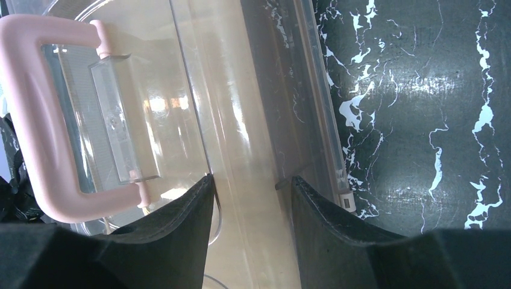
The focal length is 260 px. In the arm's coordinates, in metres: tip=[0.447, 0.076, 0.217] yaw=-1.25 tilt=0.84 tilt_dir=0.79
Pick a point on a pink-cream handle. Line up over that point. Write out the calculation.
Pink-cream handle: at (24, 120)
Going straight down, the gripper lands at: (252, 180)
Error right in the picture: about -0.125 m
Error up in the picture: about 0.034 m
Picture right, in the arm's axes = (cos(yaw), sin(yaw)) = (cos(-1.25), sin(-1.25)) = (0.315, -0.949)
Picture up, in the arm's axes = (-sin(yaw), cos(yaw)) = (0.949, 0.315)
Move = error right * picture right + error up * picture up = -0.125 * (0.315, -0.949) + 0.034 * (0.949, 0.315) = (-0.007, 0.129) m
New position = tip + move = (0.447, 0.076) + (-0.007, 0.129) = (0.440, 0.205) m
Distance to move = sqrt((-0.007)^2 + 0.129^2) = 0.129 m
Lined up already (within 0.02 m)? 0.129 >= 0.02, so no
